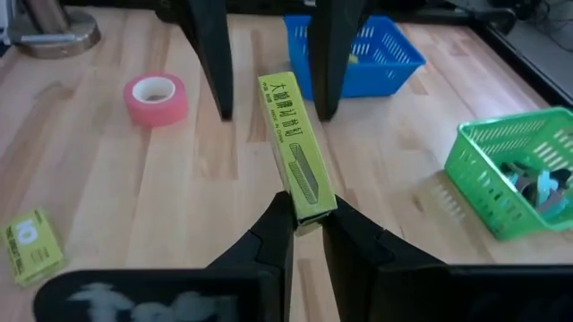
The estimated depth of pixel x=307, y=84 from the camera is 341 mm.
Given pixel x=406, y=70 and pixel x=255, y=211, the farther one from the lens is pixel x=406, y=70.
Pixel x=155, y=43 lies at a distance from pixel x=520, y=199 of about 443 mm.
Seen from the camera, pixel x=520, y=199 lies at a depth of 229 mm.
